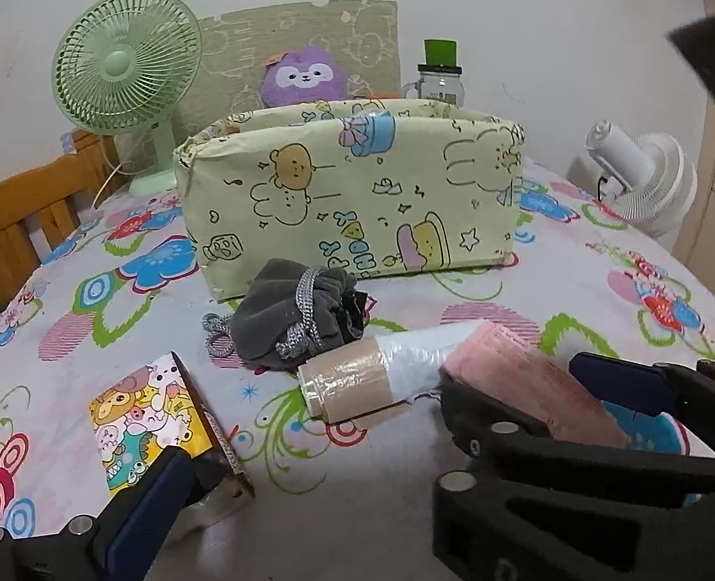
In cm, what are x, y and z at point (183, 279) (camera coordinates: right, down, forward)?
(-12.7, -1.2, 24.3)

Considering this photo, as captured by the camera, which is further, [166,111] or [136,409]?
[166,111]

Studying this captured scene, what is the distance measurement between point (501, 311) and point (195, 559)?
19.6cm

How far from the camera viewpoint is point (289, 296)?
15.6 centimetres

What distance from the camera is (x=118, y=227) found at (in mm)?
364

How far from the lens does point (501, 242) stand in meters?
0.219

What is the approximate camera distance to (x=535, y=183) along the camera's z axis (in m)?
0.403

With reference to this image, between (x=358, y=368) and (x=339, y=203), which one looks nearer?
(x=358, y=368)

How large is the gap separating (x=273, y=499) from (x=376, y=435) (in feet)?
0.159

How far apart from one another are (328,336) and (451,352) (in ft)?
0.176

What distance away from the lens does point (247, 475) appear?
12.1cm

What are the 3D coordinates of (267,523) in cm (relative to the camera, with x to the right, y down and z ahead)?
(-3.2, 8.2, 10.4)

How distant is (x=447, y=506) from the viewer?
0.192ft

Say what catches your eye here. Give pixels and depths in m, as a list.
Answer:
- small cartoon box (149, 420): 0.115 m

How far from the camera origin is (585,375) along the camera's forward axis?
135 millimetres

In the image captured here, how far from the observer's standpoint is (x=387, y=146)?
0.172 metres

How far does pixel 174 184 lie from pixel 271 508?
48.8 centimetres
